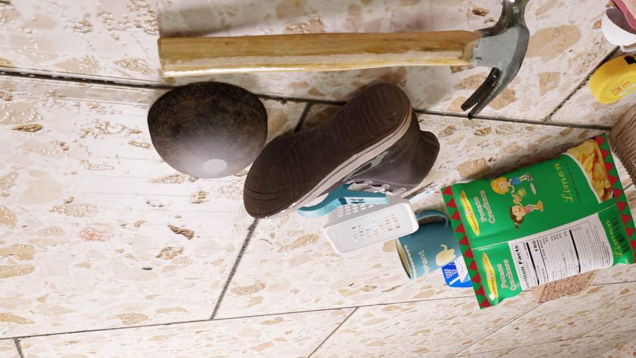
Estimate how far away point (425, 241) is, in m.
0.866
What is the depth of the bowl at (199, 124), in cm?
55.9
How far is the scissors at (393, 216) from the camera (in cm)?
84.1
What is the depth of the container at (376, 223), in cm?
78.7
